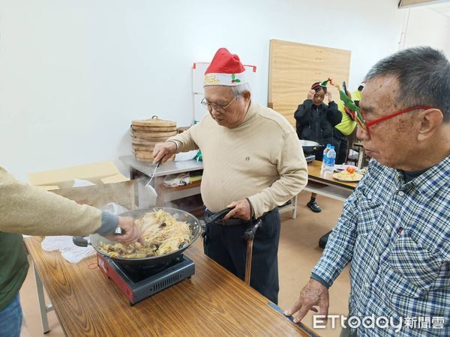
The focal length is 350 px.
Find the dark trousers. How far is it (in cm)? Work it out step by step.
Position in the image: (236, 252)
Edges: (205, 215), (277, 275)
Size in pixels = √((277 − 205)² + (275 − 215)²) = 94 px
Actual size ≈ 39.9 cm
Depth = focal length × actual size / size in pixels = 350 × 39.9 / 94 = 148.6 cm
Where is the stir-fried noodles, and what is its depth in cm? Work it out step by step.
Position in the image: (154, 237)
Edges: (105, 253), (188, 225)
Size in pixels = √((188 − 105)² + (253 − 225)²) = 88 px
Actual size ≈ 29.5 cm
Depth = focal length × actual size / size in pixels = 350 × 29.5 / 88 = 117.3 cm
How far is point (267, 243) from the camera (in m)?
1.456
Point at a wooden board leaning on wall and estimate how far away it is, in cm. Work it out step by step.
Position in the image: (302, 73)
Edges: (268, 90), (349, 50)
Size in pixels = √((349 − 268)² + (90 − 50)²) = 90 px
Actual size ≈ 95.5 cm
Depth = focal length × actual size / size in pixels = 350 × 95.5 / 90 = 371.4 cm
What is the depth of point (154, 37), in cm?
254.7
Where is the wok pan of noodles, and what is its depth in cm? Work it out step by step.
Position in the image: (157, 237)
Edges: (76, 244), (200, 226)
Size in pixels = √((200 − 76)² + (244 − 226)²) = 125 px
Actual size ≈ 41.5 cm
Depth = focal length × actual size / size in pixels = 350 × 41.5 / 125 = 116.2 cm
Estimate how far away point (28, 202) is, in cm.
83.5
